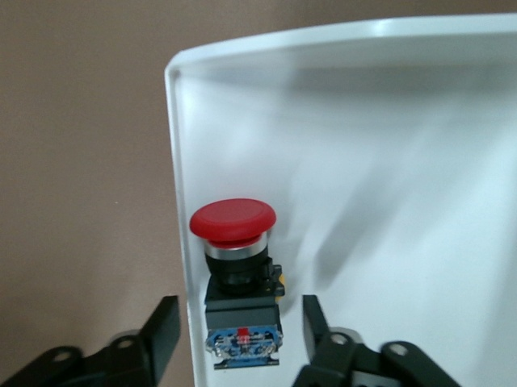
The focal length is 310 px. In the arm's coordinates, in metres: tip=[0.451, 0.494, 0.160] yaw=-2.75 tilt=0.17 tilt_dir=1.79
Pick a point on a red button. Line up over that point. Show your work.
Red button: pixel (232, 223)
Going straight down, the gripper lands at: (239, 308)
Gap right in the image ≈ -0.002 m
Gap up in the image ≈ 0.046 m
Image right, in the arm's axes = (cos(yaw), sin(yaw)) = (cos(-2.75), sin(-2.75)) = (-0.924, -0.382)
Image up, in the arm's axes = (-sin(yaw), cos(yaw)) = (0.382, -0.924)
Move = gap right × image right + gap up × image up = -0.002 × (-0.924, -0.382) + 0.046 × (0.382, -0.924) = (0.019, -0.042) m
New position = tip + move = (0.451, 0.494) + (0.019, -0.042) = (0.470, 0.452) m
Distance to move = √(0.019² + (-0.042)²) = 0.046 m
Lined up before the move (within 0.02 m)? 0.046 ≥ 0.02, so no
